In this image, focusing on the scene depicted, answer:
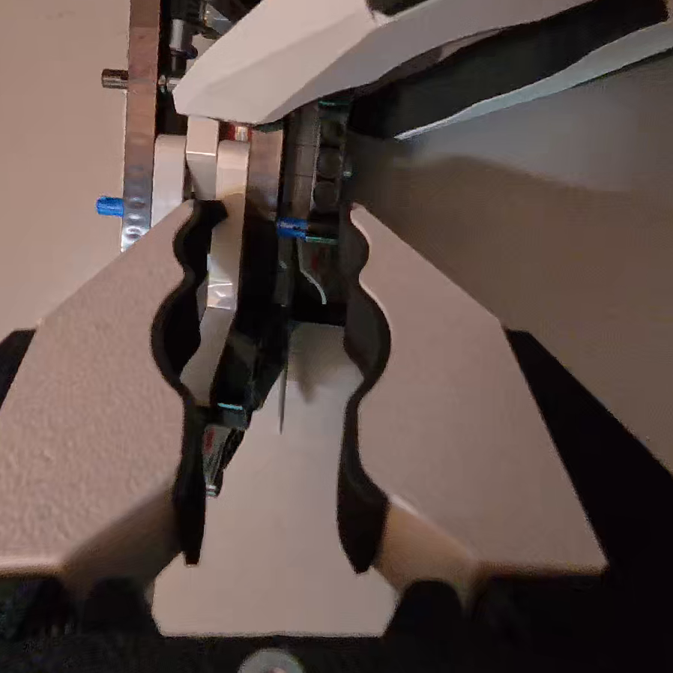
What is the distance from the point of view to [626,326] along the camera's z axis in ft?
0.693

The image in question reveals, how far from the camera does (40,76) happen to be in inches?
8.30

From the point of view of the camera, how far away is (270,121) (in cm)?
12.7

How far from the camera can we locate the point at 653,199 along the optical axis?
203 mm

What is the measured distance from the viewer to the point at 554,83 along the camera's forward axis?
0.490 ft

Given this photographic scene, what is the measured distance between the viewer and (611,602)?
2.62 inches

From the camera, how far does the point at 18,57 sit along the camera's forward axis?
21.0cm

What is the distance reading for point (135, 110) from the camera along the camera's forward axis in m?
0.138

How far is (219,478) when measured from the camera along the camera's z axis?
16.9 centimetres
